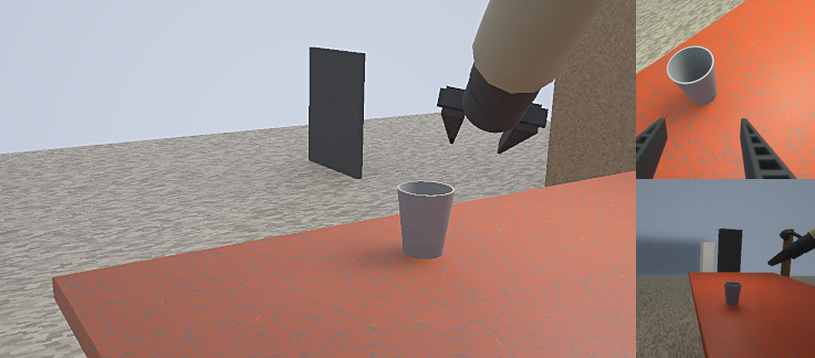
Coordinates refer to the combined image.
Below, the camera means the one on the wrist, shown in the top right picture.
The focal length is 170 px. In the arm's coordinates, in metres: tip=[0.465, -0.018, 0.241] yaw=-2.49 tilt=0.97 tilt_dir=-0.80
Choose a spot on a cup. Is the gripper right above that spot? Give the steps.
Cup: at (693, 70)
Where the gripper would land if lowered straight down: (732, 168)
Error right in the image ≈ -0.063 m
Error up in the image ≈ 0.164 m
Image right, in the arm's axes = (cos(yaw), sin(yaw)) = (cos(-2.49), sin(-2.49)) = (-0.795, -0.606)
Image up, in the arm's axes = (-sin(yaw), cos(yaw)) = (0.606, -0.795)
Move = error right × image right + error up × image up = -0.063 × (-0.795, -0.606) + 0.164 × (0.606, -0.795) = (0.149, -0.092) m
New position = tip + move = (0.465, -0.018) + (0.149, -0.092) = (0.614, -0.110) m
Length of the move = √(0.149² + (-0.092)²) = 0.175 m
Lined up (within 0.02 m)? 0.175 ≥ 0.02, so no
